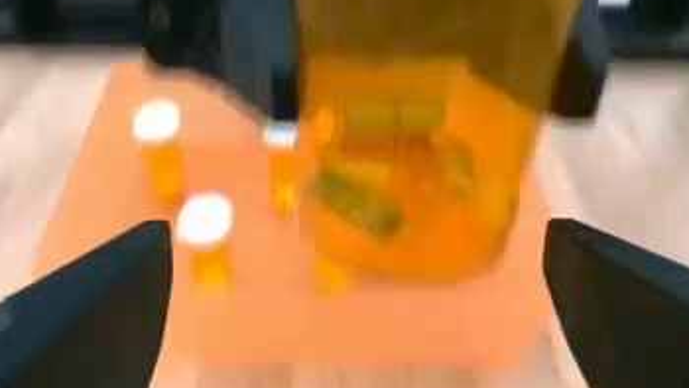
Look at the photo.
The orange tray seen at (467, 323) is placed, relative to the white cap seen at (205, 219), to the right in this shot.
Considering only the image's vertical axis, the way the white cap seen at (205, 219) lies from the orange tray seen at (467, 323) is up.
